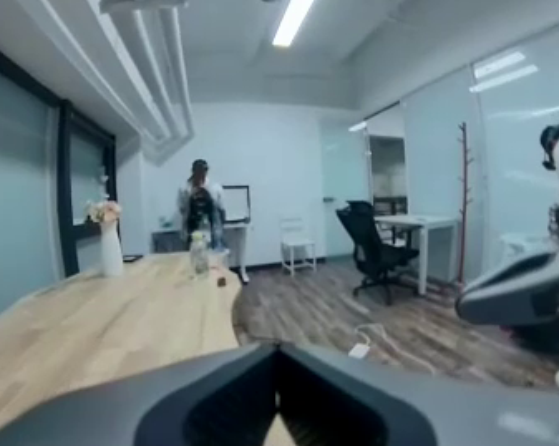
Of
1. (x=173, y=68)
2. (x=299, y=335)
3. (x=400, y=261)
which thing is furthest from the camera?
(x=400, y=261)

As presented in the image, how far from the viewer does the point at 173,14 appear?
1043 mm

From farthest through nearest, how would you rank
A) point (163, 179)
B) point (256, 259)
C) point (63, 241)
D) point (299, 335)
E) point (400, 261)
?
point (256, 259), point (163, 179), point (400, 261), point (299, 335), point (63, 241)

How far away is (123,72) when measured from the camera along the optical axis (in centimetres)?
133.0

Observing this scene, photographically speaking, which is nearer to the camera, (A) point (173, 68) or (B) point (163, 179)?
(A) point (173, 68)

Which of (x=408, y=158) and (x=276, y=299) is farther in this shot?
(x=408, y=158)

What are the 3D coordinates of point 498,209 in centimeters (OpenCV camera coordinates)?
(250.7, -16.1, 236.2)

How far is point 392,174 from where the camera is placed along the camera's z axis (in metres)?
4.30

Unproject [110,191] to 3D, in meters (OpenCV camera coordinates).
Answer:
(-1.642, -0.313, 2.157)

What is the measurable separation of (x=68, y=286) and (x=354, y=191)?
455.2cm

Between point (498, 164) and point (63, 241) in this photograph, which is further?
point (498, 164)

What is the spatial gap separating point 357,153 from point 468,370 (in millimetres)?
4049

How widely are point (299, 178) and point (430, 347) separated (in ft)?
10.75

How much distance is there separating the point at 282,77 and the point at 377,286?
12.165 ft

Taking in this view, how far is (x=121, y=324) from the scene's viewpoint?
47.2cm

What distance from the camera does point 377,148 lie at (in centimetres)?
454.1

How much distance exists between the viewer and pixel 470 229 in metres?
2.74

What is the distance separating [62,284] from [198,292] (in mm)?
541

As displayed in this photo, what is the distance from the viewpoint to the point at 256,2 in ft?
7.62

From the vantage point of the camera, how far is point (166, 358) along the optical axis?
36.0cm

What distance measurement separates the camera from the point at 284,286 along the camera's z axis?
3346mm

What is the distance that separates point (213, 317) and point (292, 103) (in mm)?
4301

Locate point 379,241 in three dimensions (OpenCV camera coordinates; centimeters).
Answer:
(104.2, 18.9, 253.2)
